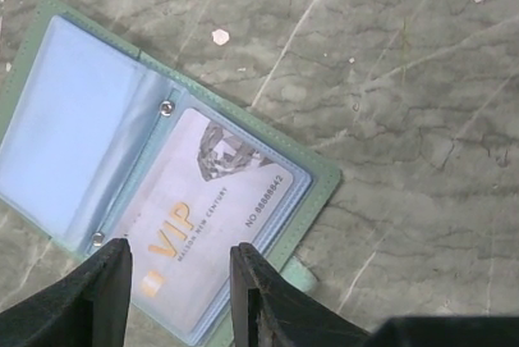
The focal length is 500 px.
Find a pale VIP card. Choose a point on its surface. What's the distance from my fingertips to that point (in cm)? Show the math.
Where the fingertips would meet: pixel (188, 248), depth ≈ 14.9 cm
Pale VIP card: pixel (210, 191), depth ≈ 21.4 cm
Ahead = object depth - fingertip depth = 21.4 - 14.9 = 6.5 cm
Right of the fingertips ≈ 0.8 cm
Down from the fingertips ≈ -1.7 cm
Straight-line distance = √(ahead² + right² + down²) = √(6.5² + 0.8² + (-1.7)²) = 6.8 cm
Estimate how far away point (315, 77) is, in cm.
20.2
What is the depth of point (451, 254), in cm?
19.2
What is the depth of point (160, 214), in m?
0.223
